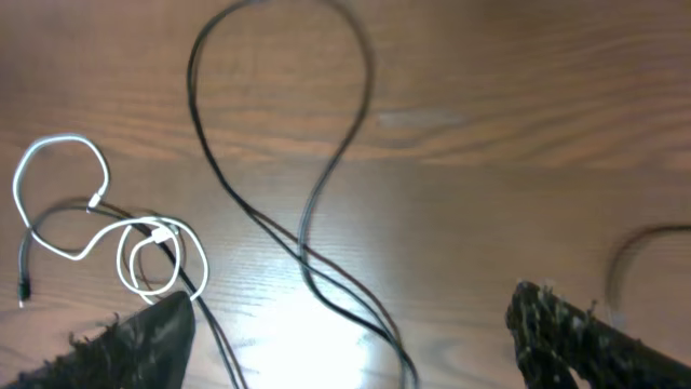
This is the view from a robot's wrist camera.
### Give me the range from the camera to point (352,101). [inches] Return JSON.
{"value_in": 14.1}

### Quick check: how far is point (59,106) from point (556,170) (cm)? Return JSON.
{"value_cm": 54.3}

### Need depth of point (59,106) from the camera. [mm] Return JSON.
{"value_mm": 398}

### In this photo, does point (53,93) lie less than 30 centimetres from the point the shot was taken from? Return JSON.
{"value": false}

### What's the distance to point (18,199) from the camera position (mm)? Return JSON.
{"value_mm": 414}

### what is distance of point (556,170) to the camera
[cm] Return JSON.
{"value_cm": 34.2}

